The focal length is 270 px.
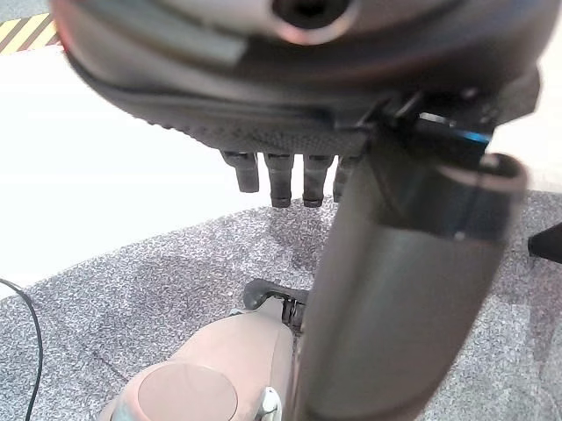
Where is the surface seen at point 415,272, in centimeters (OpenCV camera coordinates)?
(3.5, 1.5, 7.6)

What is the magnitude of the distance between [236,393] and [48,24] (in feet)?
2.686

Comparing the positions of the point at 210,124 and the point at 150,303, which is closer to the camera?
the point at 210,124

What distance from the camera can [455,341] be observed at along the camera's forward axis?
105 millimetres

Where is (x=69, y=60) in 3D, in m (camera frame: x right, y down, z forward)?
(-0.071, -0.051, 0.083)

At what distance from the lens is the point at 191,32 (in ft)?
0.211

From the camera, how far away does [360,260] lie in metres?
0.081

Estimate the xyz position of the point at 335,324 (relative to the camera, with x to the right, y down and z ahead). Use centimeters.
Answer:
(1.5, 3.7, 9.5)

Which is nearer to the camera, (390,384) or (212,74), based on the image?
(212,74)

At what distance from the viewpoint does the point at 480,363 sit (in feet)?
1.601

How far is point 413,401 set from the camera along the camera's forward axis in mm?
120

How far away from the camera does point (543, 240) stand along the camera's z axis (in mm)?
491

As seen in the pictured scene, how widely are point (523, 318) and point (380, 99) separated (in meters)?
0.644

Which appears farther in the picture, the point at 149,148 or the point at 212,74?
the point at 149,148

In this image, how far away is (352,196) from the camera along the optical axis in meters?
0.075

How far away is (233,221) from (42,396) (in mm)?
470

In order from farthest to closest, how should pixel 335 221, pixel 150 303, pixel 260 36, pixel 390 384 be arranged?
pixel 150 303, pixel 390 384, pixel 335 221, pixel 260 36

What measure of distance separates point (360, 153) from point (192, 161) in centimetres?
51.4

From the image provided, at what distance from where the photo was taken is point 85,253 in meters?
0.502

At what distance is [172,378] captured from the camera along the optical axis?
0.156 metres

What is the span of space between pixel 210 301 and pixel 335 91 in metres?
0.503

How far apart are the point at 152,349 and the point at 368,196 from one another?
22.12 inches

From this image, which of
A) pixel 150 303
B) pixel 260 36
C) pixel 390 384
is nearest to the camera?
pixel 260 36
